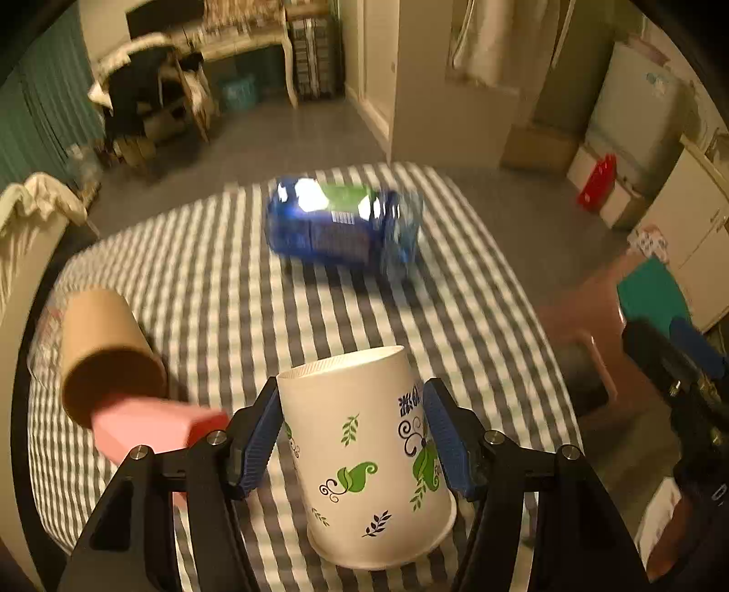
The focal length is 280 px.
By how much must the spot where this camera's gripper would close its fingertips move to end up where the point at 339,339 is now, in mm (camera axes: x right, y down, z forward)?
(-10, -15, 72)

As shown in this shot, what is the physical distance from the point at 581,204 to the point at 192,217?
1.773 m

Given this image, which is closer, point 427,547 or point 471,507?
point 427,547

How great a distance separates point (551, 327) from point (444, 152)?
3.422ft

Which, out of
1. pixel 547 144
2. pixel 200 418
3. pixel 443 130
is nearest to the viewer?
pixel 200 418

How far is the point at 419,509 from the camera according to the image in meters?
0.080

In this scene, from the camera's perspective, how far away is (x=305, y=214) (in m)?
0.182

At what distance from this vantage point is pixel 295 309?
0.215 m

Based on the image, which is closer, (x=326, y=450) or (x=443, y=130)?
(x=326, y=450)

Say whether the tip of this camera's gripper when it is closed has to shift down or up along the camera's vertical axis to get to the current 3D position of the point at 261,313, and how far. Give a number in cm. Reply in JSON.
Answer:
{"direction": "up", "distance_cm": 3.4}

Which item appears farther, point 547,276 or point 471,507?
point 547,276

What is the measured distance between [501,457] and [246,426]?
0.255ft

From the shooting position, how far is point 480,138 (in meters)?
1.053

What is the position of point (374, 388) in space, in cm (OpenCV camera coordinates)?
(0.7, 2.5, 9.0)

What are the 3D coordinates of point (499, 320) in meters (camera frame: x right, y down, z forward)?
(0.118, 0.007, 0.206)

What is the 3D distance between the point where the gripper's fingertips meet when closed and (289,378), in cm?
4.1

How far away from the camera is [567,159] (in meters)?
1.156

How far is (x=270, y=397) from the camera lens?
0.098 metres

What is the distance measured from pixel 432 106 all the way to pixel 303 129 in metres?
0.884

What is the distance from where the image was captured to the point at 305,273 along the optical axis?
23.2 centimetres

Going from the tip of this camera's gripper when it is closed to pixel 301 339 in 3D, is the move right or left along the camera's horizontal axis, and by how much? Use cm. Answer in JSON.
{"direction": "left", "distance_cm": 3.8}

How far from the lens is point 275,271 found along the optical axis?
0.767 feet

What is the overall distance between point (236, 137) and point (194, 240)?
5.614 ft

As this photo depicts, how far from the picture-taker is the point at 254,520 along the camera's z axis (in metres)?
0.136

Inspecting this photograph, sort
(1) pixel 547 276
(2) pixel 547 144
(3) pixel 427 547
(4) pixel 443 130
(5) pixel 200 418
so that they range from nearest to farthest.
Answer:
(3) pixel 427 547 → (5) pixel 200 418 → (1) pixel 547 276 → (4) pixel 443 130 → (2) pixel 547 144

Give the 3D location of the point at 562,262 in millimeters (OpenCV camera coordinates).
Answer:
(856, -204, 910)

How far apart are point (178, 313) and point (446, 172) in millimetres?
1308
